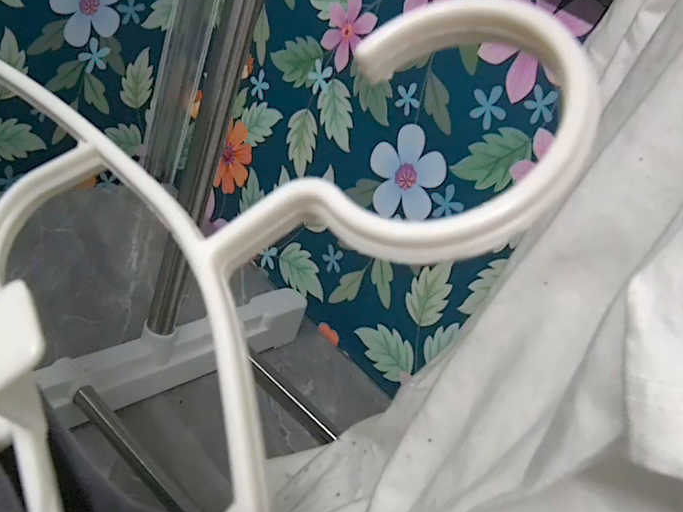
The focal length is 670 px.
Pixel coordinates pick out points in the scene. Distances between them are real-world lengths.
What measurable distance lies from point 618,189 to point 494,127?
1.132ft

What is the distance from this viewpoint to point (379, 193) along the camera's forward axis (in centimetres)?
71.3

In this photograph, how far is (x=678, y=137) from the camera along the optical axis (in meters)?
0.28

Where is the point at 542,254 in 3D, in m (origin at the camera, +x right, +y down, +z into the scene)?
(0.090, 0.002, 0.323)

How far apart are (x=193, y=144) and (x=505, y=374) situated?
260 millimetres

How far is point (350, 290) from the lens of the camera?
2.436 feet

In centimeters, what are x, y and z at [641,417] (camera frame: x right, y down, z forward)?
(7.9, 4.1, 18.6)

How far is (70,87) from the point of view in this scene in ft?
2.60

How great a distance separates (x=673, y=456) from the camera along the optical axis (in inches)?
7.01

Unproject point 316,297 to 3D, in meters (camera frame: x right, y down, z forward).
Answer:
(-0.031, 0.048, 0.774)

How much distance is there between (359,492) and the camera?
413mm

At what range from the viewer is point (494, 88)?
63.0 cm

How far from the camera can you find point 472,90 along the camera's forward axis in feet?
2.11

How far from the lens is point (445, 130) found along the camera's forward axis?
0.66m
